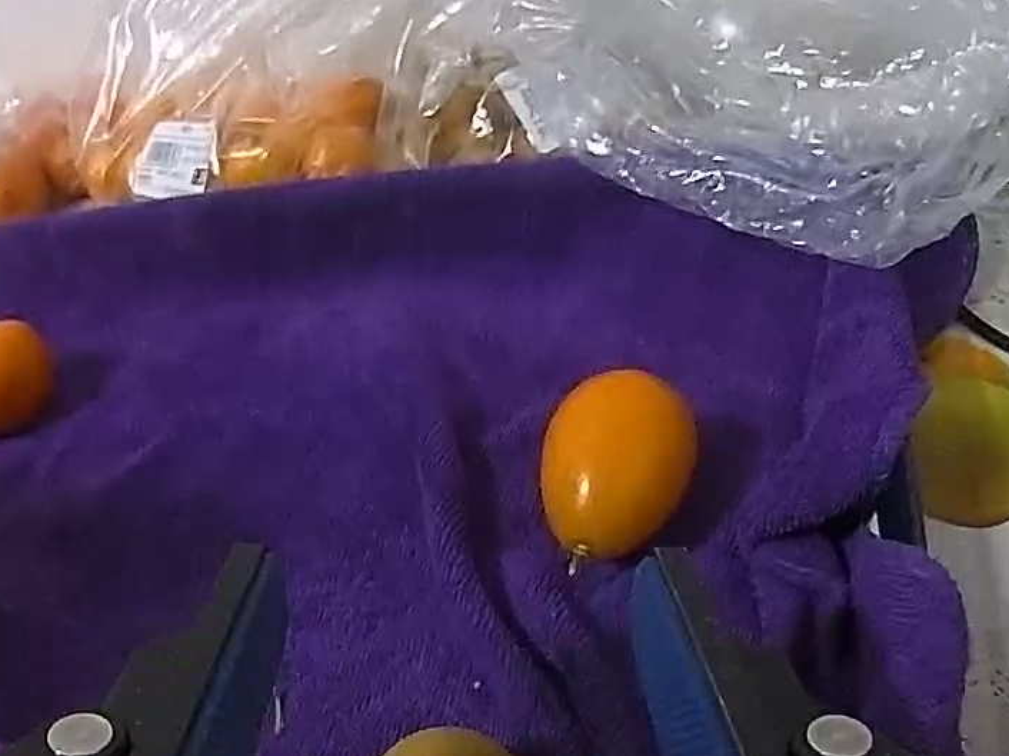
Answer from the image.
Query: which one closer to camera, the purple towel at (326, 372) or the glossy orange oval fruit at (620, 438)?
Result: The glossy orange oval fruit
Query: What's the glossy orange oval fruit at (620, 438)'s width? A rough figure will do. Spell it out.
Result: Three centimetres
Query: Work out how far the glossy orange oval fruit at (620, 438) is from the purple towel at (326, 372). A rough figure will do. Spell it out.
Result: Eleven centimetres
